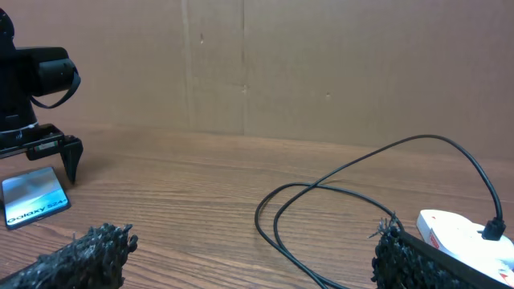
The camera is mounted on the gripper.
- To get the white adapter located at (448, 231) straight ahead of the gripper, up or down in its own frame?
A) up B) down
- B)
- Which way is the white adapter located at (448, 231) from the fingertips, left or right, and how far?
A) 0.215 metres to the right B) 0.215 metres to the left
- A)
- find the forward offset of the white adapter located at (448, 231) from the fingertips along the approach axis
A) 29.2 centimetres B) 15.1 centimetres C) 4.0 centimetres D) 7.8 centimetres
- B)
